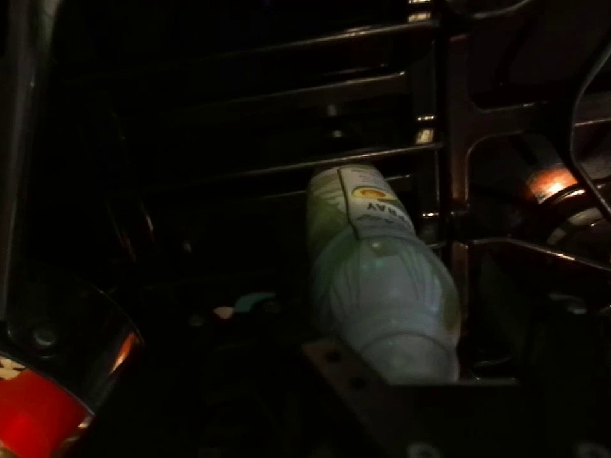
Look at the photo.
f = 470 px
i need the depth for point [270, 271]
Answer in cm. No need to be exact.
33
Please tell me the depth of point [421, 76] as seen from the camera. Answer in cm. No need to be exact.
27
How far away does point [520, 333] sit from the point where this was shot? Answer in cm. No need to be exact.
13
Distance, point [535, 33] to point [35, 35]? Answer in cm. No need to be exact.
27
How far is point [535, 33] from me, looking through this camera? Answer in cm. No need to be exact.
28
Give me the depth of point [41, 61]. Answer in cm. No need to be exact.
16
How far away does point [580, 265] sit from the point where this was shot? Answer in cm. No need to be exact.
30
